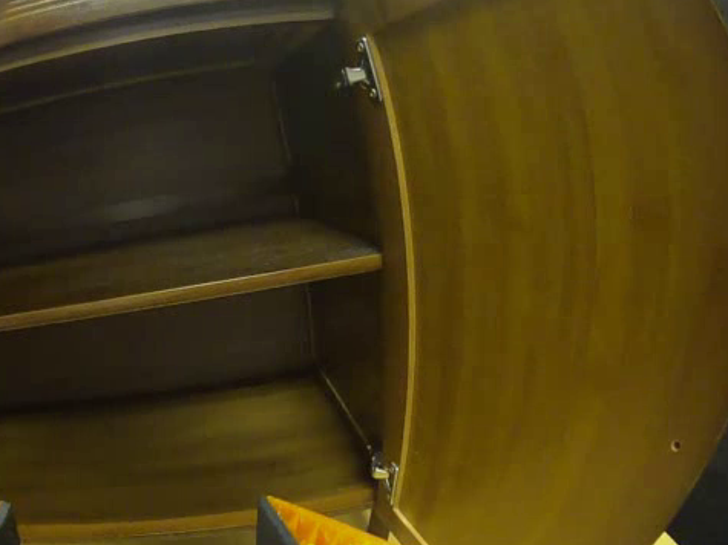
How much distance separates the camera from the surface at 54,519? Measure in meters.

0.389 m

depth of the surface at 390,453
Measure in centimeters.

43.7 cm

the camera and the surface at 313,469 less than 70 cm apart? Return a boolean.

true

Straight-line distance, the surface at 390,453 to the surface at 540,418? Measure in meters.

0.220 m

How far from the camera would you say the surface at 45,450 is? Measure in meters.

0.520 m

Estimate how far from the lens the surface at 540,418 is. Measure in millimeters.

254 mm

